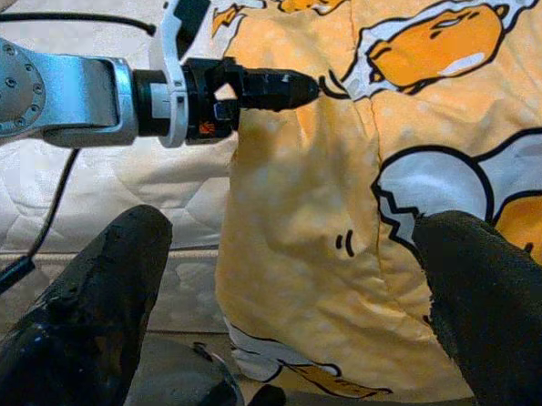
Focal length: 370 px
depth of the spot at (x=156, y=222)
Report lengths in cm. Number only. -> 8.8
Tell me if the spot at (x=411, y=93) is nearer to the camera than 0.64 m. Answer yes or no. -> yes
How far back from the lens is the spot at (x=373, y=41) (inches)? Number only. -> 16.1
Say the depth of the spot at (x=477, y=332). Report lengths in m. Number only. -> 0.075
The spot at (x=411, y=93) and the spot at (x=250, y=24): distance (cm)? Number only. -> 20.4
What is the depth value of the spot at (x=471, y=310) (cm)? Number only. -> 7.7
